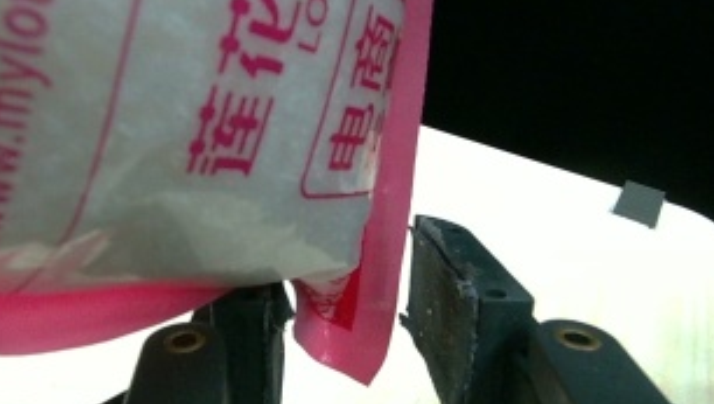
Operator: Let me know the depth of point (694, 251). (in centimeters) Digits only.
Robot: 24.2
Operator: Let me know the depth of point (603, 251). (in centimeters) Digits only.
Robot: 23.7
Operator: Let me know the depth of point (600, 367). (in centimeters) Digits only.
Robot: 6.5
Operator: Let me know the depth of point (346, 353). (in centimeters) Digits only.
Robot: 9.2
